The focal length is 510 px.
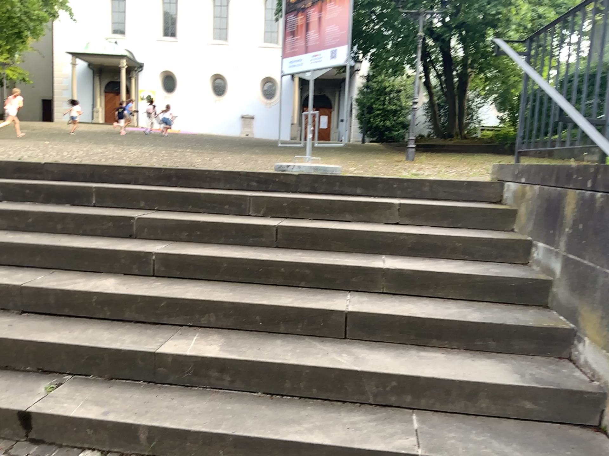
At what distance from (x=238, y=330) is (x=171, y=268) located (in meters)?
0.68

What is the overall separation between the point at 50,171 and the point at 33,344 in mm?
2000

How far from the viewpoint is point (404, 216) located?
330 cm

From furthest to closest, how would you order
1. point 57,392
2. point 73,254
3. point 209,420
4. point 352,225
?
point 352,225
point 73,254
point 57,392
point 209,420

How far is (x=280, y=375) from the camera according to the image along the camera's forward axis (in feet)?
7.12

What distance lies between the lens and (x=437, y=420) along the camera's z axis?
1.97 metres

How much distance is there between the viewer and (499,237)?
9.99ft

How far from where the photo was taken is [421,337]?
232cm

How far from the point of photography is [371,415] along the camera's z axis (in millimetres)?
1993

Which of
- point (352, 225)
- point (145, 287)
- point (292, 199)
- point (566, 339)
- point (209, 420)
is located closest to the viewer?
point (209, 420)

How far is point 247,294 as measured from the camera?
2.67 metres

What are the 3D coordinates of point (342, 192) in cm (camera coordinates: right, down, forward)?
(30, -25, 354)

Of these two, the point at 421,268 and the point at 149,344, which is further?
the point at 421,268

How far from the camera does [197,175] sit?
3852mm

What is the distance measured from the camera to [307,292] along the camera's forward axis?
2668 millimetres

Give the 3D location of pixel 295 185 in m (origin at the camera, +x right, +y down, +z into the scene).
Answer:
(-0.03, -0.31, 3.68)

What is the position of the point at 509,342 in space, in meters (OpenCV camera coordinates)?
(0.93, 0.51, 2.26)

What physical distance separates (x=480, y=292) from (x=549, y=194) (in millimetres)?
711

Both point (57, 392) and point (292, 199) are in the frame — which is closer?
point (57, 392)

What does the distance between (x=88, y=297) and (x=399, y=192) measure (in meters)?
2.06

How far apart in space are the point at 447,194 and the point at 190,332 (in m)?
1.96

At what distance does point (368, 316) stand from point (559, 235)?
110cm

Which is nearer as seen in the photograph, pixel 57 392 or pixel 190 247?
pixel 57 392
